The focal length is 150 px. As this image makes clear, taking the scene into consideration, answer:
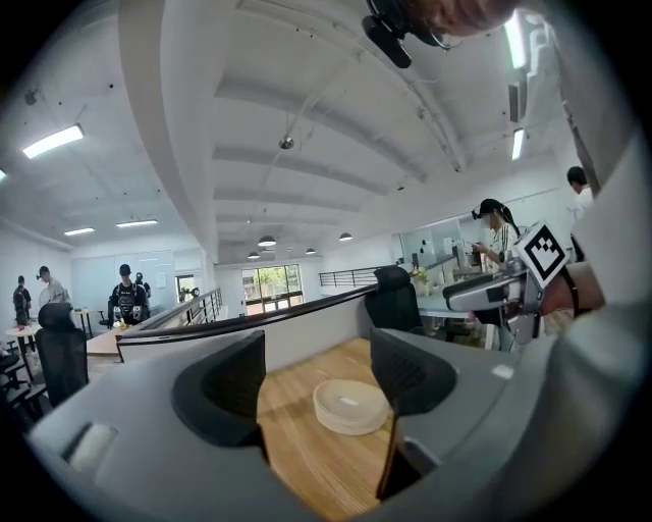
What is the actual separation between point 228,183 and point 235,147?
4.196 ft

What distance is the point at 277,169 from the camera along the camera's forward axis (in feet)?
11.318

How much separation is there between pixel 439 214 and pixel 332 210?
4.137 metres

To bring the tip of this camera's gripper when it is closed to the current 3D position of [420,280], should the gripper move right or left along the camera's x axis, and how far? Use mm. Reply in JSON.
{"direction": "right", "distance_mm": 1084}

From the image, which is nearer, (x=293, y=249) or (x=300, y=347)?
(x=300, y=347)

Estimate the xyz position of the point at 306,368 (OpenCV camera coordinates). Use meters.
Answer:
(-0.083, 0.534, 0.657)

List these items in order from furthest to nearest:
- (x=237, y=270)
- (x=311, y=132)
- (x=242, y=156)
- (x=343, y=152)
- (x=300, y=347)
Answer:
(x=237, y=270)
(x=343, y=152)
(x=242, y=156)
(x=311, y=132)
(x=300, y=347)

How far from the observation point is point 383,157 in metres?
3.173

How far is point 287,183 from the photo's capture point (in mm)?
4147

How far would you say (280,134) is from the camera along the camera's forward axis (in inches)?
95.64

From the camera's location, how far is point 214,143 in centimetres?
218.8

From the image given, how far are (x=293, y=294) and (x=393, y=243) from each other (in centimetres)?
519.7

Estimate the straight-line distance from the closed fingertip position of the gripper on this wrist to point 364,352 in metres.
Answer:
0.792

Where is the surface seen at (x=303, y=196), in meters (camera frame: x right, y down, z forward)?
(-0.711, -2.239, 5.179)

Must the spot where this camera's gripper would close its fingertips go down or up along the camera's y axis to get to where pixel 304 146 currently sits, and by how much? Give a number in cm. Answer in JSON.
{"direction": "up", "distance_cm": 250.1}

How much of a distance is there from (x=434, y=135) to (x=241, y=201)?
5.293m

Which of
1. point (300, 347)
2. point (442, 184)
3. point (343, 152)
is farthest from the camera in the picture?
point (442, 184)

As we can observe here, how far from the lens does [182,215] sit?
1645mm

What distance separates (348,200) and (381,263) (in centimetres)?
305.0

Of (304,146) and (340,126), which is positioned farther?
(304,146)

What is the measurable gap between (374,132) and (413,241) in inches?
205.35

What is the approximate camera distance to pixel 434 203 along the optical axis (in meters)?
4.548

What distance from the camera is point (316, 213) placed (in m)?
6.370

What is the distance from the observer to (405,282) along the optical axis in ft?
3.709

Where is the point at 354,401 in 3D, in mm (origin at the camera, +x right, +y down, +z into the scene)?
(93, 429, 363)

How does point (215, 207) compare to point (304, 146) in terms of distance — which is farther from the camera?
point (215, 207)

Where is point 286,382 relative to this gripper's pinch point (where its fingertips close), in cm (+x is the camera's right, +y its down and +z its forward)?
(-16.6, 48.3, 44.3)
